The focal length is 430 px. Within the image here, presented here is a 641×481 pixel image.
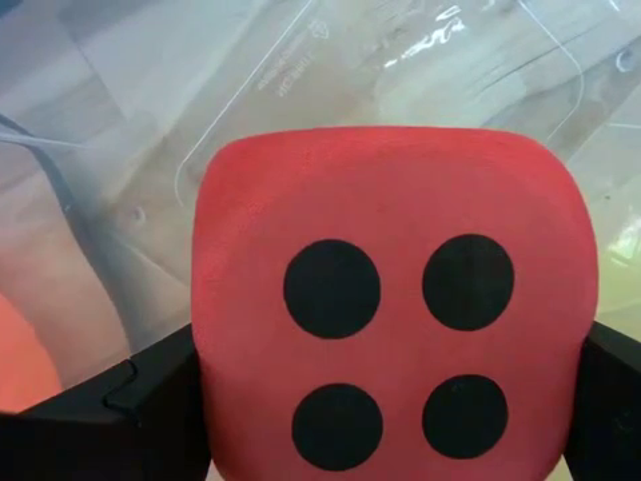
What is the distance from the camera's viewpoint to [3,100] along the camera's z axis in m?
0.154

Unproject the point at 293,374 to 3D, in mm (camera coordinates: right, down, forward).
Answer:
(-5, 23, 75)

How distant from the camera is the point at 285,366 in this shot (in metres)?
0.075

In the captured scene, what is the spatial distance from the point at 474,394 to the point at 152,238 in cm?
13.4

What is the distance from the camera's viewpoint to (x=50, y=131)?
0.157 m

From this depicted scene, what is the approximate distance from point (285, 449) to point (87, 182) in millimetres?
132

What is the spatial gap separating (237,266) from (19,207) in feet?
0.448

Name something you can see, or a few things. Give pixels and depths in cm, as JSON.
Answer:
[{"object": "pink die", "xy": [397, 314], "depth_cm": 7.5}]

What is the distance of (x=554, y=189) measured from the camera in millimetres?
75

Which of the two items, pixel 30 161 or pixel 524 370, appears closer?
pixel 524 370

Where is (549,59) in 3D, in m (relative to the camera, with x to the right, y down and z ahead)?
(0.082, -0.065, 0.151)

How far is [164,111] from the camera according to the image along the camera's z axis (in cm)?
15.5

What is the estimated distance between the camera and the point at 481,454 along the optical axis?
78 mm

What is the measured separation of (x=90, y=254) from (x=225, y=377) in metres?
0.122

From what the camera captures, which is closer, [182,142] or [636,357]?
[636,357]

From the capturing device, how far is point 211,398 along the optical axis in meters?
0.078

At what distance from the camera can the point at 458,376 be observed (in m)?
0.076
